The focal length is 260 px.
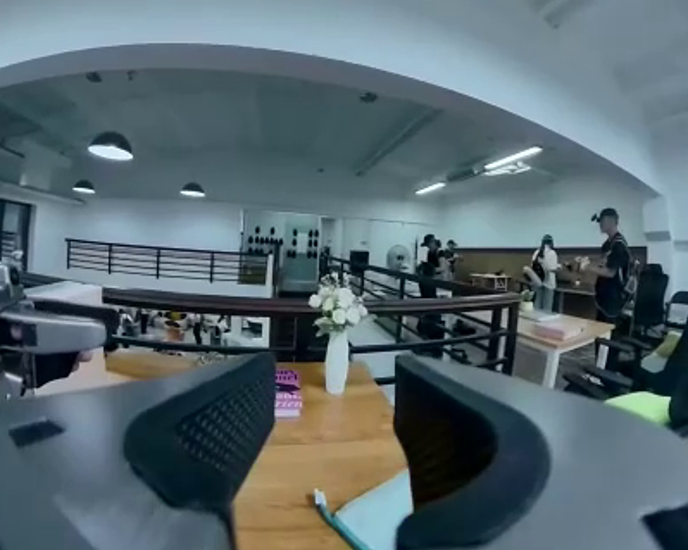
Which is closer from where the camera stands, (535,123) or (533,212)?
(535,123)

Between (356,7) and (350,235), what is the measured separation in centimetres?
473.0

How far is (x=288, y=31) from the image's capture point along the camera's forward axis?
88.0 centimetres

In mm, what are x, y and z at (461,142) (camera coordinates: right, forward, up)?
(2148, 4044, 2328)

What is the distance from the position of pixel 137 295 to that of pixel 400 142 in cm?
454.8

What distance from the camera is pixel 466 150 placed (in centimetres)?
434.7

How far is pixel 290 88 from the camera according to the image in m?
2.946

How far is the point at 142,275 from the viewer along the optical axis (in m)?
5.032

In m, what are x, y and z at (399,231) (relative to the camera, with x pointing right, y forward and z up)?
(1.267, 5.804, 0.963)

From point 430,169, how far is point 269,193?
141.12 inches

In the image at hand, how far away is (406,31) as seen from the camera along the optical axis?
3.395 ft

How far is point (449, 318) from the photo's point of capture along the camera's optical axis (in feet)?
8.122

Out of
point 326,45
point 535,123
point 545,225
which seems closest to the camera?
point 326,45

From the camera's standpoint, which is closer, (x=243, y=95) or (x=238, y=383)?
(x=238, y=383)

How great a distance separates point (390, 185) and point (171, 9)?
17.377 feet

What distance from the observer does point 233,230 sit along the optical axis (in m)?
5.581

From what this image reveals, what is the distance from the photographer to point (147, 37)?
0.702m
